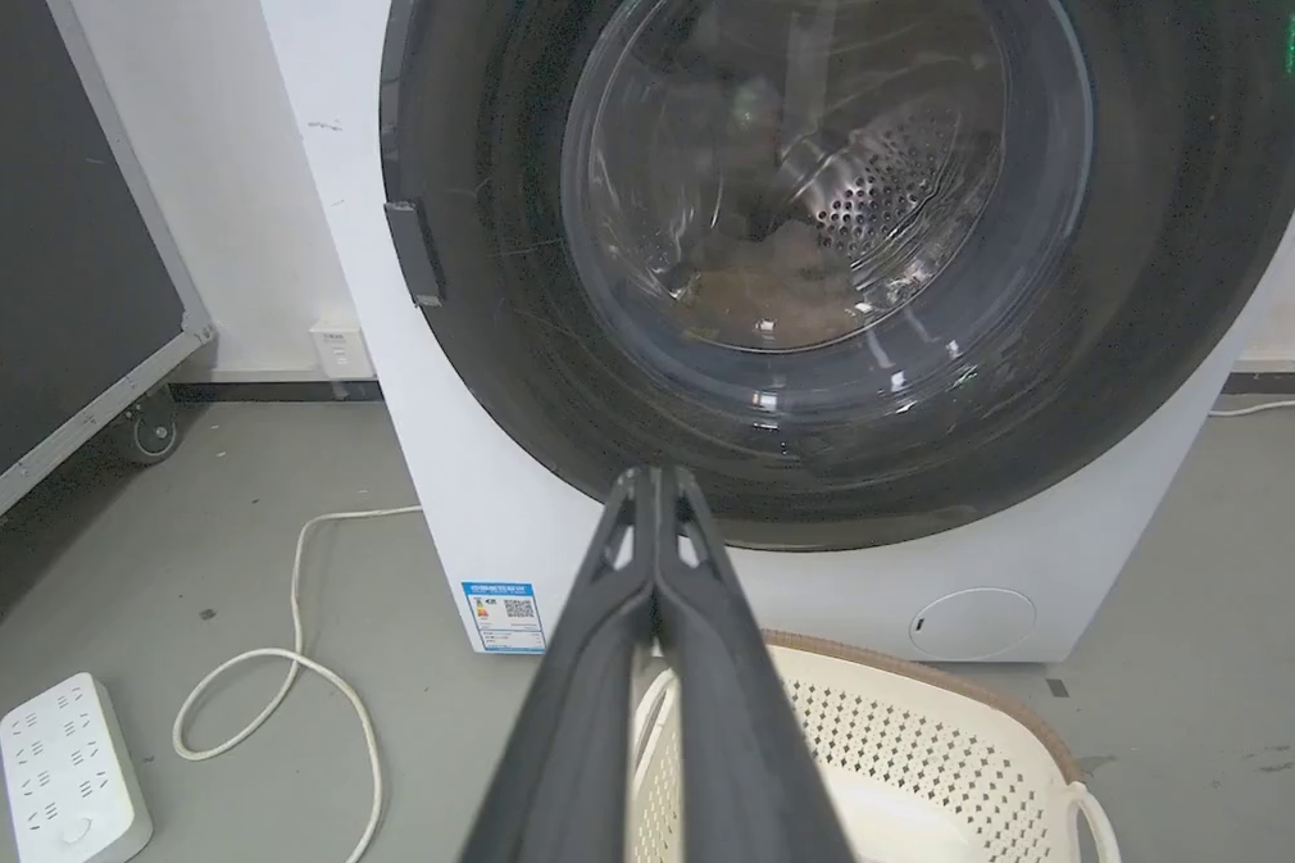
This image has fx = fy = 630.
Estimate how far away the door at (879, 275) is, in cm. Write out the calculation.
True size ~ 48.8 cm
Opposite edges: (404, 275), (1261, 275)
Size in pixels = 1261 - 404 = 857 px
Distance from the camera = focal length * true size / size in pixels = 630 * 48.8 / 857 = 35.9 cm
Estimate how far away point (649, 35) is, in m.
0.345
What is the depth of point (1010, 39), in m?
0.331
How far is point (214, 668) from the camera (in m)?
0.706
